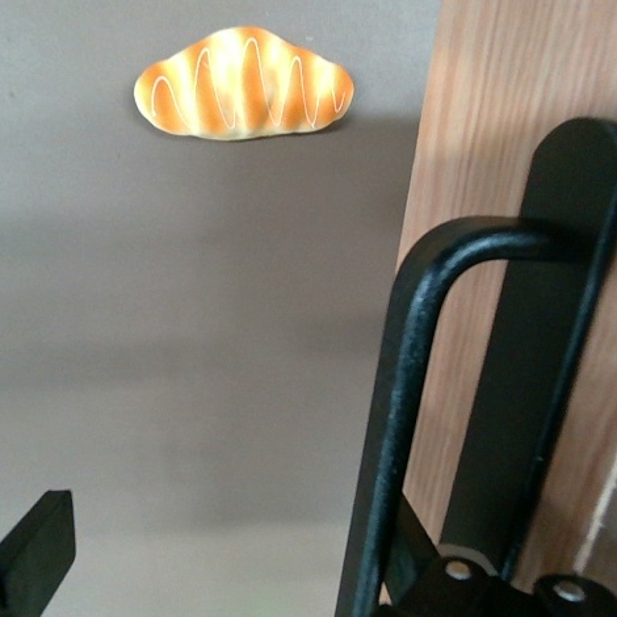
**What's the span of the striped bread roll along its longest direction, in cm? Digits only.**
13

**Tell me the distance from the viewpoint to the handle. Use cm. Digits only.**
11

